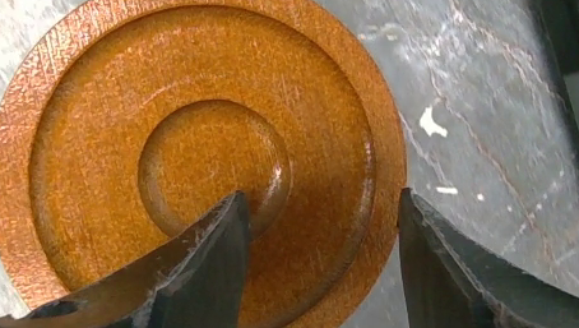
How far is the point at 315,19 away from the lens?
149 mm

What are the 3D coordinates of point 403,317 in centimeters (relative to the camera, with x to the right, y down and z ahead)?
(3.7, 4.9, 17.7)

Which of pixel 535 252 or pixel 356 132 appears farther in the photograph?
pixel 535 252

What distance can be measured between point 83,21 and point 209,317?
8.0 cm

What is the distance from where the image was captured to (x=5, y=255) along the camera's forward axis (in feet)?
0.45

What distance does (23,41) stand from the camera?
144 millimetres

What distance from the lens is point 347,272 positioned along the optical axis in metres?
0.16

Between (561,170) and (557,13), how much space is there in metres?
0.06

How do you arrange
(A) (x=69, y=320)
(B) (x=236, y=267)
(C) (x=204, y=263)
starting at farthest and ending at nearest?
(B) (x=236, y=267)
(C) (x=204, y=263)
(A) (x=69, y=320)

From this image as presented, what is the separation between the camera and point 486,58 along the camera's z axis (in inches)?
7.12

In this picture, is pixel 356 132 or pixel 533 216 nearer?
pixel 356 132

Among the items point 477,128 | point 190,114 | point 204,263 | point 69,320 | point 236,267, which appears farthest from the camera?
point 477,128

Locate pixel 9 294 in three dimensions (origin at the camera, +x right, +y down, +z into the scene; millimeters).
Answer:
(-71, 33, 147)

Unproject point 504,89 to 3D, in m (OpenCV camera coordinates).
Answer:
(0.074, -0.025, 0.183)

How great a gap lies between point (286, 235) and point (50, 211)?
61 mm

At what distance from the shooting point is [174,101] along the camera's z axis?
14.5 centimetres

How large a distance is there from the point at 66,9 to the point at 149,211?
57 millimetres

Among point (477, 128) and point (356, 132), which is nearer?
point (356, 132)

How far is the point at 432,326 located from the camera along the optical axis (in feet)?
0.32

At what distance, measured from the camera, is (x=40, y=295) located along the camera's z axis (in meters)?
0.14

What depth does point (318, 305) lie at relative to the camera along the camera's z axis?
15.8 cm

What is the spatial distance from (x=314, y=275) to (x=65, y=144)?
7.5cm

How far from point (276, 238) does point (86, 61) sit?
6.8 centimetres
